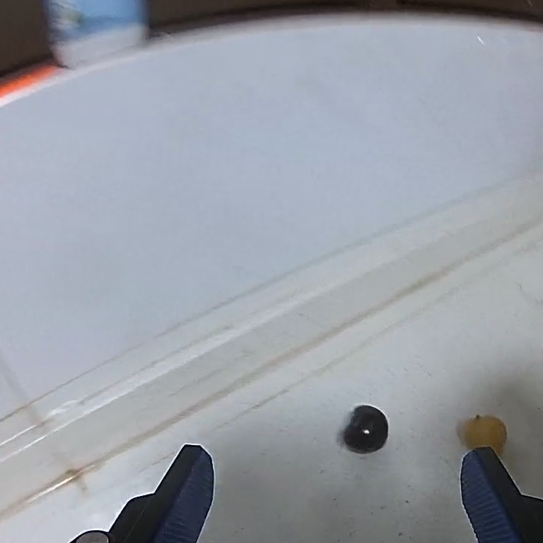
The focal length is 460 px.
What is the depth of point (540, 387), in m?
0.318
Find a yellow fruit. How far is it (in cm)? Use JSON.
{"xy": [485, 429], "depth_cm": 26.6}
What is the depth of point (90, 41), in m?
0.191
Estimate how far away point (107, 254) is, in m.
0.250
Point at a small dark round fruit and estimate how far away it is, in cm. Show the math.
Pixel: (364, 433)
Edges: (358, 452), (376, 409)
Size in the image = sqrt((376 - 358)**2 + (452 - 409)**2) = 47 px
Actual size ~ 2.9 cm
Distance = focal length * actual size / size in the image = 460 * 2.9 / 47 = 28.4 cm
